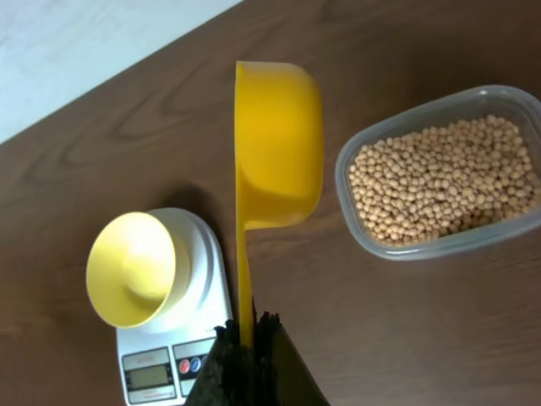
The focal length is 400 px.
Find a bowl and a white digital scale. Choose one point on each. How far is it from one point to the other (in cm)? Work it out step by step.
Bowl: pixel (502, 101), depth ≈ 30.4 cm
White digital scale: pixel (164, 347), depth ≈ 44.0 cm
Gap in the image plane ≈ 37.2 cm
Depth gap = 44.0 − 30.4 = 13.6 cm
Straight-line distance = √(gap in the image plane² + depth gap²) = √(37.2² + 13.6²) = 39.6 cm
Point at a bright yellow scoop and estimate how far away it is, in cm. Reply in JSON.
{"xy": [277, 114], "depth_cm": 10.7}
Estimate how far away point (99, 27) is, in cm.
53.6
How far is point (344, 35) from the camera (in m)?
0.46
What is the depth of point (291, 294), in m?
0.41
